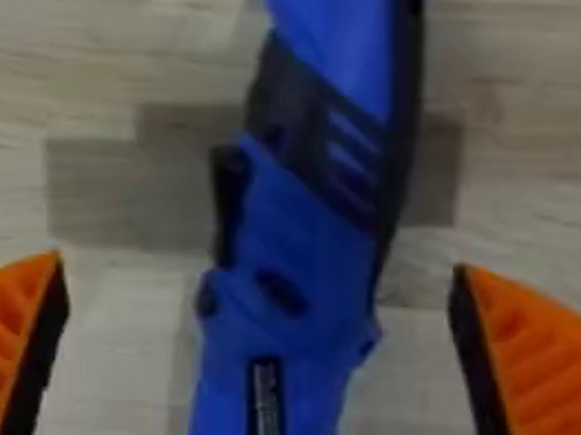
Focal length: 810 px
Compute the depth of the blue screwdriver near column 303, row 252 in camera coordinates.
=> 221 millimetres
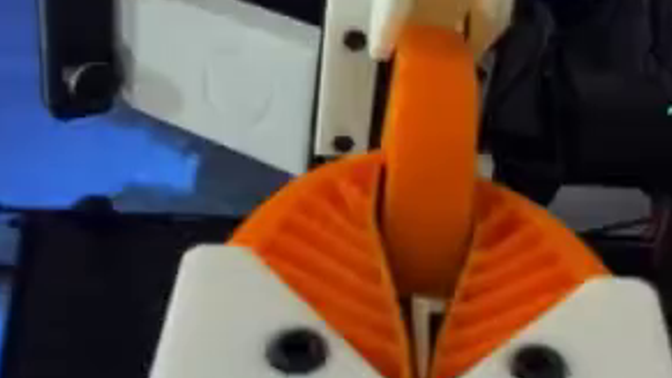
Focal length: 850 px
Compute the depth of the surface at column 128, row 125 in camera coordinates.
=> 2435 millimetres
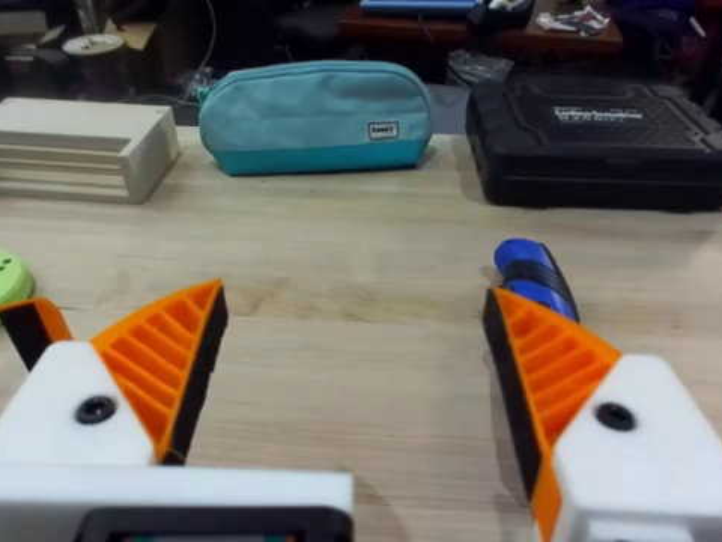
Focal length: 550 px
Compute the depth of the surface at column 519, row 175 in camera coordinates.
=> 504 millimetres
